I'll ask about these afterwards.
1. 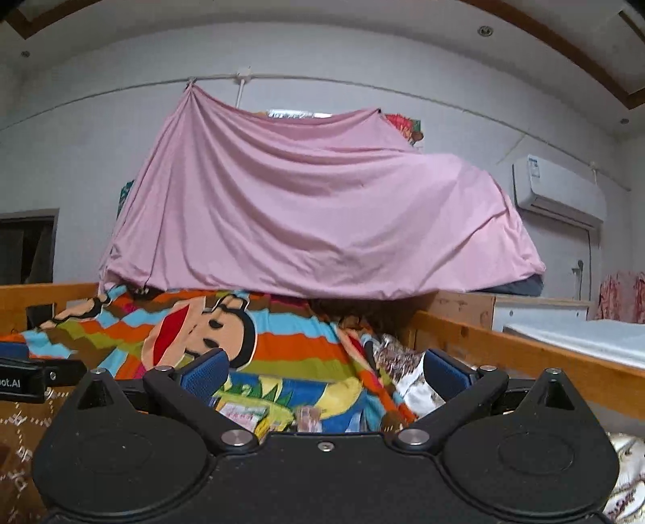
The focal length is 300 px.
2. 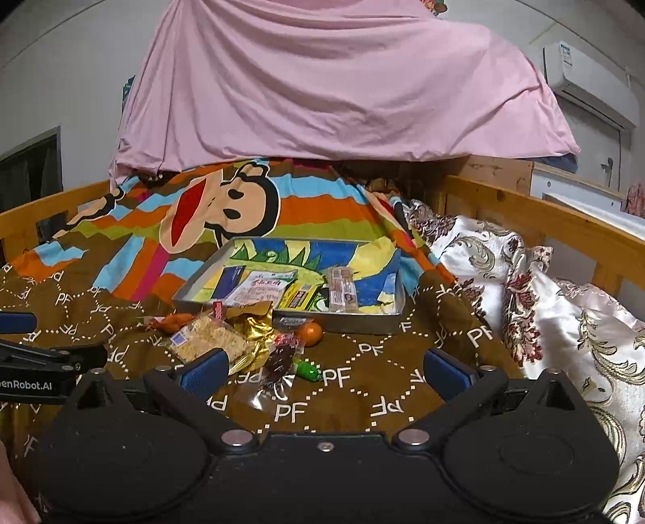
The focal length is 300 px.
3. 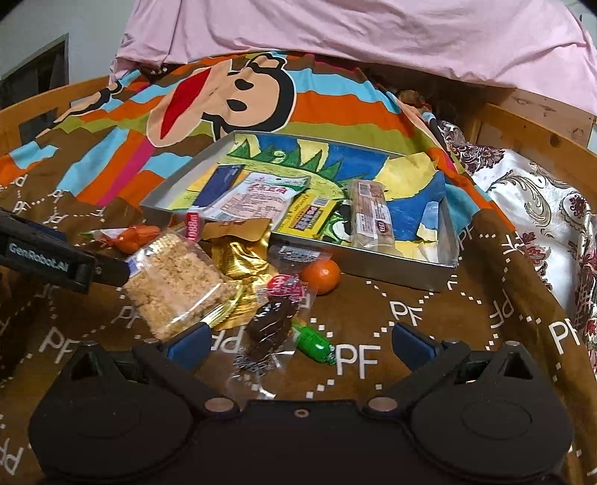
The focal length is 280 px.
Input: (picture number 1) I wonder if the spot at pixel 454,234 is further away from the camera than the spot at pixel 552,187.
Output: nope
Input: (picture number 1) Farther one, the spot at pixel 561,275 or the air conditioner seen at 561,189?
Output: the spot at pixel 561,275
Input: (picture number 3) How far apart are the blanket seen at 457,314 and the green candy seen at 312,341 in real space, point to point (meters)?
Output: 0.14 m
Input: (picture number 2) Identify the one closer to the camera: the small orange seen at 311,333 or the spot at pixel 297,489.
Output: the spot at pixel 297,489
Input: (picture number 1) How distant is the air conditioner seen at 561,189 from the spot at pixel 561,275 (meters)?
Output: 0.54 m
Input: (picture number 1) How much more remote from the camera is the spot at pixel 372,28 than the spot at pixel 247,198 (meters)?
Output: 0.30 m
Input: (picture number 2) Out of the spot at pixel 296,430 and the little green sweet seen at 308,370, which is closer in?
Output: the spot at pixel 296,430
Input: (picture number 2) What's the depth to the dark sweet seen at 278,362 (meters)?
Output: 0.33 m
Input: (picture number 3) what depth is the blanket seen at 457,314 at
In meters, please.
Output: 0.22 m
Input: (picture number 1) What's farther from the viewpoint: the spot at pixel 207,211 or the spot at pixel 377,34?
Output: the spot at pixel 377,34
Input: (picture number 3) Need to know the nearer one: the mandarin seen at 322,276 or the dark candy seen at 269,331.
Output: the dark candy
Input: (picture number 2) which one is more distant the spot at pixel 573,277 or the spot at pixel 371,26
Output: the spot at pixel 371,26
